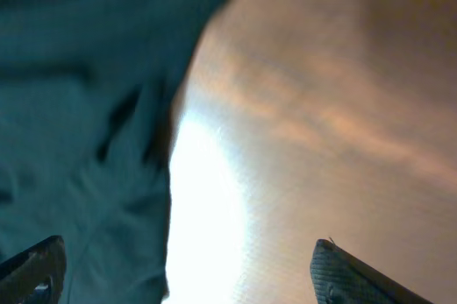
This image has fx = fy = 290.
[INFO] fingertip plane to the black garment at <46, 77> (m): 0.138
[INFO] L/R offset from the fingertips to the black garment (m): left 0.104
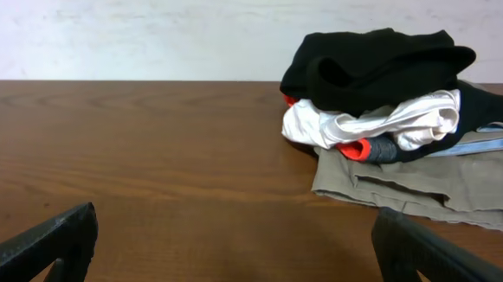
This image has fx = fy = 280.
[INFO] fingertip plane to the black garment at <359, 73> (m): 0.228
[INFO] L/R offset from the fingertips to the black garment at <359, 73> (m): right 0.134
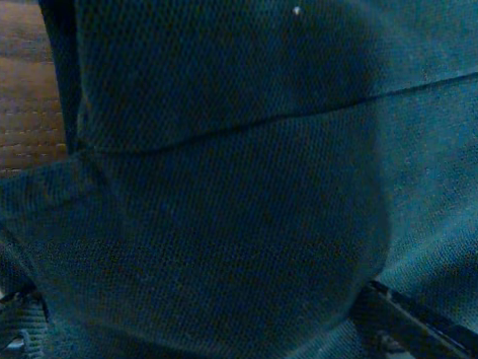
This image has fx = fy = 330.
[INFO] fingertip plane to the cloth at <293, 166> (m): 0.010
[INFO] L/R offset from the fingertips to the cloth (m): right 0.025
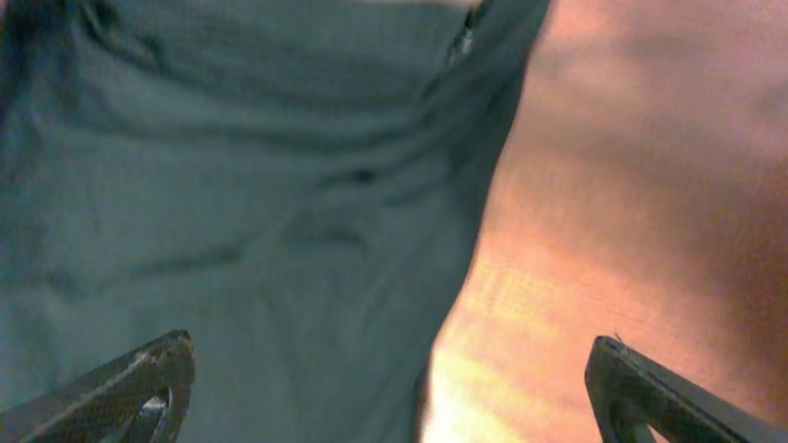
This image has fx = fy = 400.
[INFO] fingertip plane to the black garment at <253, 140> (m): 0.206
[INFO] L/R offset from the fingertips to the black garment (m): left 0.098
